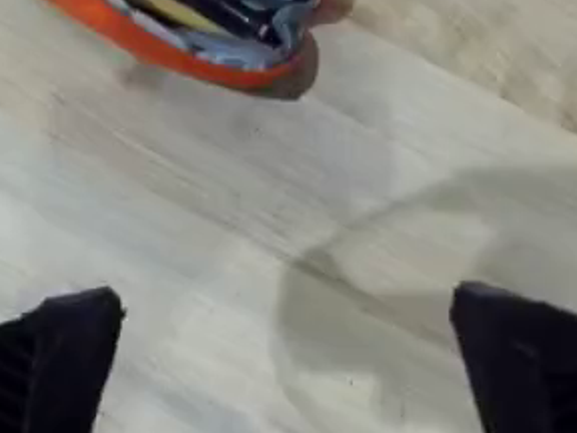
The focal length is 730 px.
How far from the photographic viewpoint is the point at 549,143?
0.40 m

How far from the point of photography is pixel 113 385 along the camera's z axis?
0.44 meters

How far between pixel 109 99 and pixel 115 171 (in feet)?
0.14

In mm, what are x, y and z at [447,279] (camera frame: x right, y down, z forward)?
(89, 35, 408)

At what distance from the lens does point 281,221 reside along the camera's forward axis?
0.42m

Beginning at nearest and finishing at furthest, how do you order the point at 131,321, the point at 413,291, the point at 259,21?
1. the point at 259,21
2. the point at 413,291
3. the point at 131,321

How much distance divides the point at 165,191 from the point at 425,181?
0.15 meters

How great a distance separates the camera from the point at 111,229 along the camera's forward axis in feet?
1.44

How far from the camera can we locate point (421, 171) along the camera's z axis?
408mm

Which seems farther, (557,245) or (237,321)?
(237,321)

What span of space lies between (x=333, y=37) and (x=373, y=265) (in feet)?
0.42

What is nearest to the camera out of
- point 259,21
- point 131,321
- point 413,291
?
point 259,21

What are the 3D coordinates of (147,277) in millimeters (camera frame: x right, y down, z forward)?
(-84, 37, 436)

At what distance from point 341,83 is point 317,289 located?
0.12m

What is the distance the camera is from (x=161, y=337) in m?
0.43

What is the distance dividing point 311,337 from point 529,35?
20.4 centimetres

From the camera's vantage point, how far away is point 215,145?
426 millimetres

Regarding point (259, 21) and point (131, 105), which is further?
point (131, 105)

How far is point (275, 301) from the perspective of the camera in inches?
16.68

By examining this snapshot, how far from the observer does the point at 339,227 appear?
1.365 feet

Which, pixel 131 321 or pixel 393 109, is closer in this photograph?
pixel 393 109

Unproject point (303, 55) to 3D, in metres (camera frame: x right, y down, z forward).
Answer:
(0.008, -0.090, 0.416)

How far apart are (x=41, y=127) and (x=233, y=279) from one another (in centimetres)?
14.8
